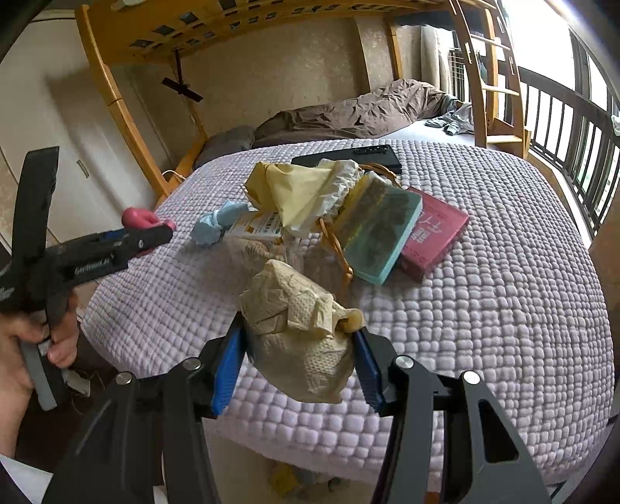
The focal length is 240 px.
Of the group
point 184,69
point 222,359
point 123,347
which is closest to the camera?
point 222,359

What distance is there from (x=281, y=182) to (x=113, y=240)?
15.5 centimetres

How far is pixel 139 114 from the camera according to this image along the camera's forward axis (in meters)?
1.612

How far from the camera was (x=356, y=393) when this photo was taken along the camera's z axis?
14.4 cm

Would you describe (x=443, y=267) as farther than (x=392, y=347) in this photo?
Yes

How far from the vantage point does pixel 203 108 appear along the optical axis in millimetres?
1891

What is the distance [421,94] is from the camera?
4.641ft

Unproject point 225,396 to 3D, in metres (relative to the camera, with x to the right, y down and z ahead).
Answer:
(-0.027, 0.050, 0.075)

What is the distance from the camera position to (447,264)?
0.620ft

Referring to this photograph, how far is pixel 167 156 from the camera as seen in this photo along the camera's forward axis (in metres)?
2.143

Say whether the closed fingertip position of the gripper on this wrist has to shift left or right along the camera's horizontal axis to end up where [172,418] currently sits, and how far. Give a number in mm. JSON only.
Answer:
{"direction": "left", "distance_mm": 37}

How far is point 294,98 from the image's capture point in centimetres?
199.1

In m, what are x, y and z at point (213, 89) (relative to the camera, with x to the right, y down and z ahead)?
(-0.823, -1.655, 1.771)

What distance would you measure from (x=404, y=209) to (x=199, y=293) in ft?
0.728

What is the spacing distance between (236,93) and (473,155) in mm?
2308

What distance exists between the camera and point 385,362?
0.079 metres

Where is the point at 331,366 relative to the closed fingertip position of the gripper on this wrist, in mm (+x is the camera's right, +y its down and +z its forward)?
(13, 8, -35)

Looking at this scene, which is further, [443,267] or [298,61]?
[298,61]

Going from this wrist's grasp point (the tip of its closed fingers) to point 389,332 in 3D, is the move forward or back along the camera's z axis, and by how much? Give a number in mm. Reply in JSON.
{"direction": "forward", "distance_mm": 38}

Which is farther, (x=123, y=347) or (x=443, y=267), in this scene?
(x=123, y=347)

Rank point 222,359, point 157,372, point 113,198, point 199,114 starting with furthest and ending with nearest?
point 199,114
point 113,198
point 157,372
point 222,359

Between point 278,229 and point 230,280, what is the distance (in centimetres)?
7.7

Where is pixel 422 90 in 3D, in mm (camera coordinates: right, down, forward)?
(1029, -1410, 1411)

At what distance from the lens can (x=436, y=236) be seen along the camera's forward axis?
0.187 meters

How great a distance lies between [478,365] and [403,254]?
11.1 centimetres

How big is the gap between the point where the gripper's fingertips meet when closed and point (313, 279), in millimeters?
92
